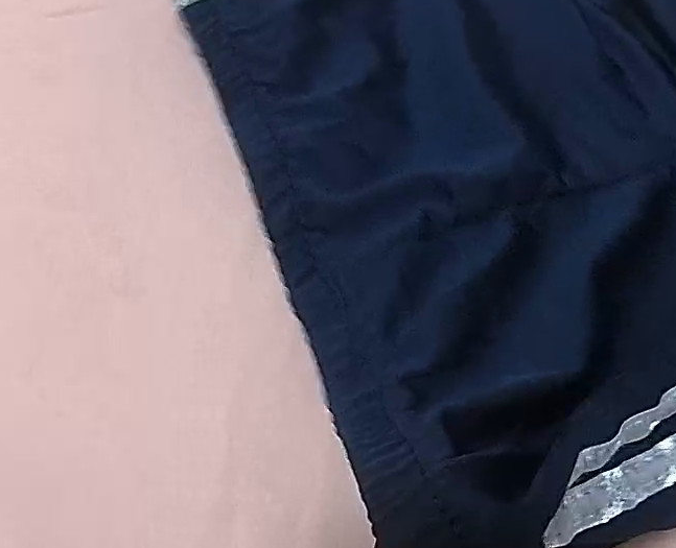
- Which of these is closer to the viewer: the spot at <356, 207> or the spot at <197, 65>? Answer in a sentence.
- It looks like the spot at <356, 207> is nearer.
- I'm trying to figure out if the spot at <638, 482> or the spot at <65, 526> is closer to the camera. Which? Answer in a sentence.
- The nearer one is the spot at <638, 482>.
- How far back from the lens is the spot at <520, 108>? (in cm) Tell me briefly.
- 20.0 cm, roughly.
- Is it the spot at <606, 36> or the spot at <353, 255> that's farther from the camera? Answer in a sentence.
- The spot at <606, 36> is further.
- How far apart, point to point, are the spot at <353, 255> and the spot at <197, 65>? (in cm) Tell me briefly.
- Estimated: 11.3 cm.
